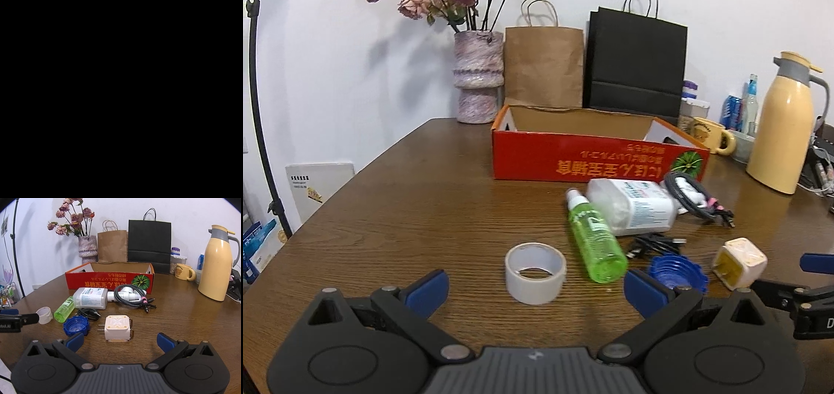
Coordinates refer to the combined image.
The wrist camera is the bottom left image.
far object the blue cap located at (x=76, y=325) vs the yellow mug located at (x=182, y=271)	The yellow mug
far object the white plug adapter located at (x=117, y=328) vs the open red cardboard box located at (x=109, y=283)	The open red cardboard box
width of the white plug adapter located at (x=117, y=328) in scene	0.04 meters
